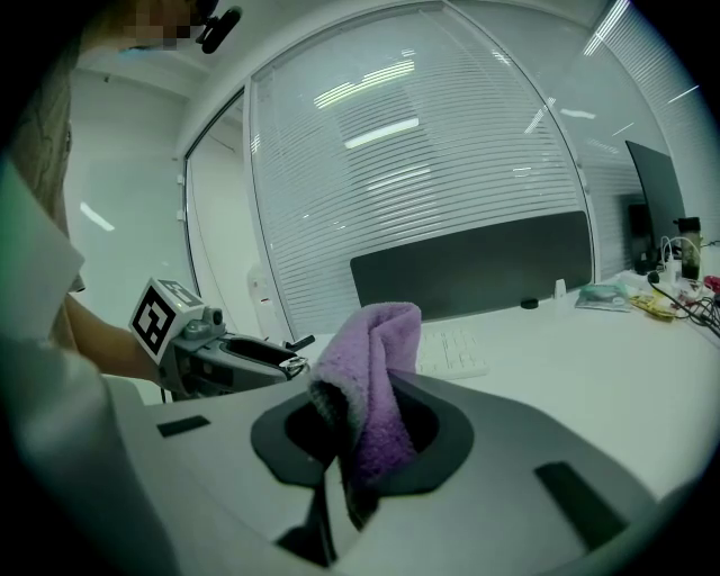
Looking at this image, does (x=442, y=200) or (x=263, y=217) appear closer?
(x=442, y=200)

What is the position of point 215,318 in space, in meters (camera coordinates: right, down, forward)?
(-0.181, 0.039, 0.169)

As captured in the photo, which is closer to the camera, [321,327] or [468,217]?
[468,217]

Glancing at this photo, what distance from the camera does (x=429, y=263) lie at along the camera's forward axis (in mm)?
465

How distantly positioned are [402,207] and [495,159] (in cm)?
34.8

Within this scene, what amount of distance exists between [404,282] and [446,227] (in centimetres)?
21.3

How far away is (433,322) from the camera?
1.637 feet

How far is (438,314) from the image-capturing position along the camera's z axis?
0.49 metres

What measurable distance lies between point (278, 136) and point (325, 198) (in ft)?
1.42

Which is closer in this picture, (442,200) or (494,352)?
(494,352)

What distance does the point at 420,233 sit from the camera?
50.0 centimetres

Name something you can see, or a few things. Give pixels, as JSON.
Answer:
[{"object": "cloth", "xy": [376, 371]}]

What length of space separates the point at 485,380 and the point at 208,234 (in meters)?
2.24

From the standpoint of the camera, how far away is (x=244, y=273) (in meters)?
1.75

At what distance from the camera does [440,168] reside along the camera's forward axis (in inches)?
17.28

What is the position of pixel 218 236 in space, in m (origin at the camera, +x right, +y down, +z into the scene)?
(-1.556, -0.540, 1.478)

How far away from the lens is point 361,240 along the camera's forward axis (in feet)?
1.83

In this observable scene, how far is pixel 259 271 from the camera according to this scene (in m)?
1.81
